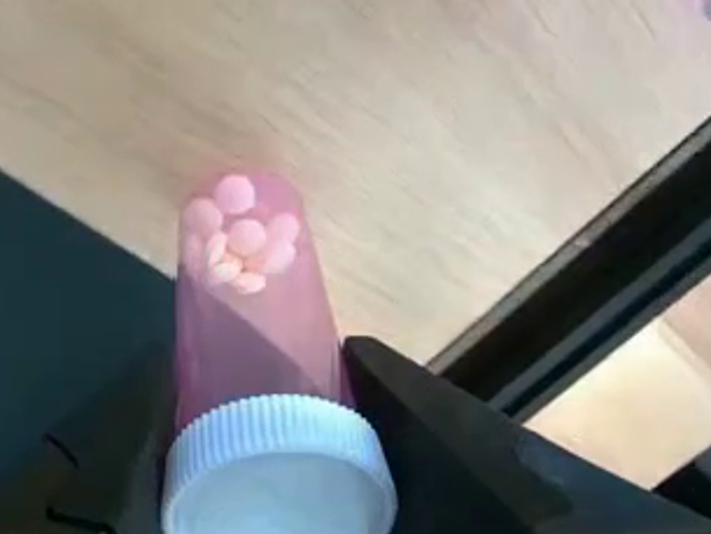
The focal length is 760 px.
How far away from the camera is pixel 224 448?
0.076 metres

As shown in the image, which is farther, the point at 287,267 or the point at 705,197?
the point at 705,197

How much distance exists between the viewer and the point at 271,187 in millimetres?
133

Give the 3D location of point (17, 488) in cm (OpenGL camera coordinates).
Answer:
(-2.9, -1.9, -6.1)

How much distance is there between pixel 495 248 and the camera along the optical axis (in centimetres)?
17.1

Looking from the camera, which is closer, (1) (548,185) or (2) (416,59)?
(2) (416,59)

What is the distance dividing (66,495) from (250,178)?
8.2 centimetres

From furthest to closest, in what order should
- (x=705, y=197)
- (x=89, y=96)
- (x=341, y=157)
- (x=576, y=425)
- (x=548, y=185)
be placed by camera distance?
1. (x=576, y=425)
2. (x=705, y=197)
3. (x=548, y=185)
4. (x=341, y=157)
5. (x=89, y=96)

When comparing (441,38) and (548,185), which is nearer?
(441,38)

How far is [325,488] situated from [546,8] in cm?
10.0

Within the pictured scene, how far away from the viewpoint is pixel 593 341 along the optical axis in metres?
0.238

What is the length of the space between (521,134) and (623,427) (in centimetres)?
16.0

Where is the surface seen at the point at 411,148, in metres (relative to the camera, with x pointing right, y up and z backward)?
(0.010, 0.023, -0.149)

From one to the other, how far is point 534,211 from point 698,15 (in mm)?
46

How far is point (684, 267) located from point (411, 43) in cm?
13.3

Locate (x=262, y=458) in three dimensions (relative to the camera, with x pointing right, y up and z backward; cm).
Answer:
(-0.9, -1.9, -7.6)

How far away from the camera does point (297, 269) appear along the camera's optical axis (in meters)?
0.114

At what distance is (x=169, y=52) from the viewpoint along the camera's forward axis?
0.123 m

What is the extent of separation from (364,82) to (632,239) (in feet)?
0.397

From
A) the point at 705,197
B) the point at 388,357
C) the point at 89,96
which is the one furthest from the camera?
the point at 705,197

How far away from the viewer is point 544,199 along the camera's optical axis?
16.8 cm

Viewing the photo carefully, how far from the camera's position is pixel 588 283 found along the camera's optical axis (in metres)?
0.233

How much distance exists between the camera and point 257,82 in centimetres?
13.1
